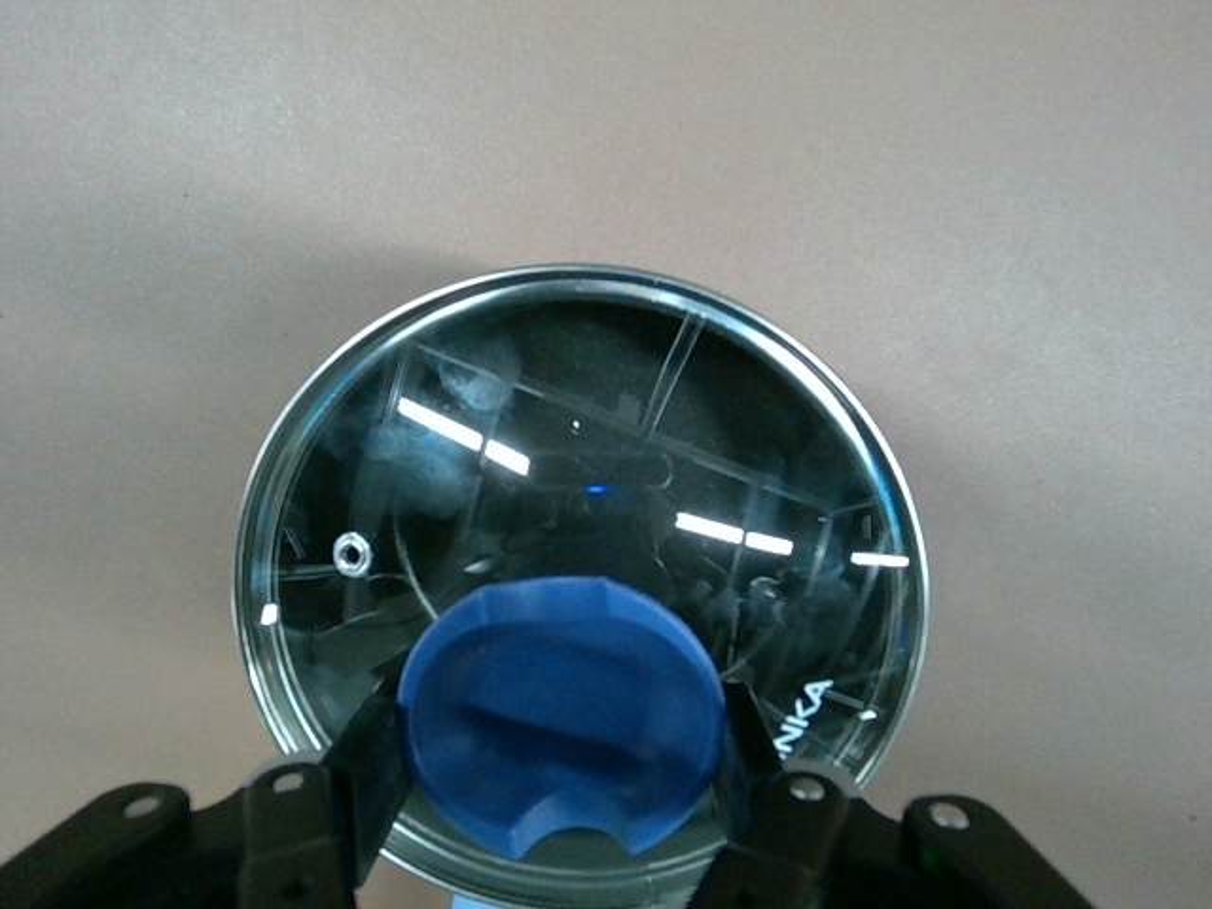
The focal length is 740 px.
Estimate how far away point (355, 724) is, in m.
0.134
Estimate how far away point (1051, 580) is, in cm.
26.1
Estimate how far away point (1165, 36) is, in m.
0.225
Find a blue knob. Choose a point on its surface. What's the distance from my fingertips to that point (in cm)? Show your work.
Where the fingertips would meet: pixel (565, 740), depth ≈ 16.4 cm
Blue knob: pixel (570, 692), depth ≈ 14.0 cm
Forward = object depth − fingertip depth = 14.0 − 16.4 = -2.4 cm
Right of the fingertips ≈ 0.3 cm
Down from the fingertips ≈ -1.9 cm
Straight-line distance = √(forward² + right² + down²) = √((-2.4)² + 0.3² + (-1.9)²) = 3.1 cm
